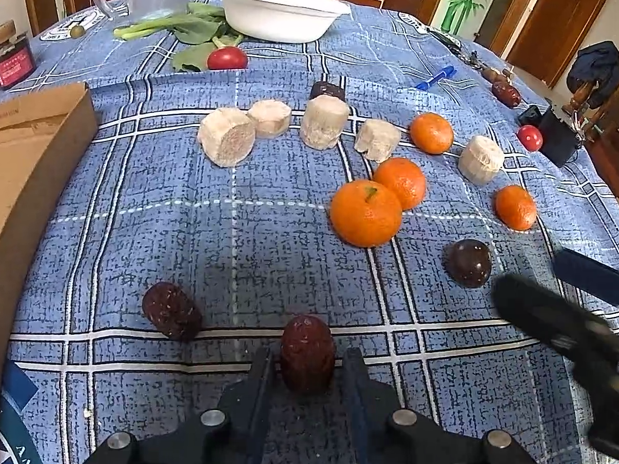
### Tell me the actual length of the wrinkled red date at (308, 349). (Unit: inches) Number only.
1.2

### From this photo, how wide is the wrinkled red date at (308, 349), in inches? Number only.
0.8

